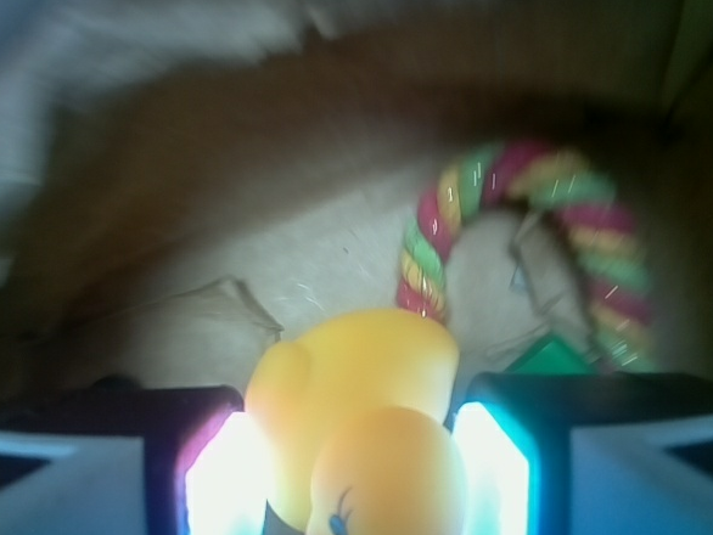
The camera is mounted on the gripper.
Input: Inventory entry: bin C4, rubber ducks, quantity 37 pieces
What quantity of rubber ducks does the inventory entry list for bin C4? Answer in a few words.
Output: 37 pieces
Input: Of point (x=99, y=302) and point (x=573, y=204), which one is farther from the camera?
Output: point (x=99, y=302)
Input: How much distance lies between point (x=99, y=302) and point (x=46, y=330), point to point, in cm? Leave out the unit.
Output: 2.7
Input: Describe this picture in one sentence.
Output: A gripper is around a yellow rubber duck inside what looks like a cardboard box, with a multicolored twisted rope and a green object nearby.
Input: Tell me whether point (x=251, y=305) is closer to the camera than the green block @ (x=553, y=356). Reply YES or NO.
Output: NO
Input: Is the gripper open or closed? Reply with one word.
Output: Open
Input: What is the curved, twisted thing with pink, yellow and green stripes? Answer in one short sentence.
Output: It looks like a piece of colorful twisted rope.
